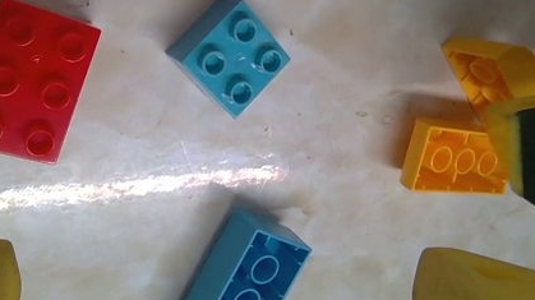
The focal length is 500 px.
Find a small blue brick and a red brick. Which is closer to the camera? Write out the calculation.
Small blue brick: at (229, 55), depth ≈ 18.1 cm
Red brick: at (28, 81), depth ≈ 15.5 cm
Compare the depths: 15.5 < 18.1
Closer: red brick
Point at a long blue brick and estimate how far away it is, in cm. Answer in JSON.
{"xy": [238, 290], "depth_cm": 20.4}
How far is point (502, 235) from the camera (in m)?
0.300
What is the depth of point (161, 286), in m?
0.216
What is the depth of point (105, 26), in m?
0.181
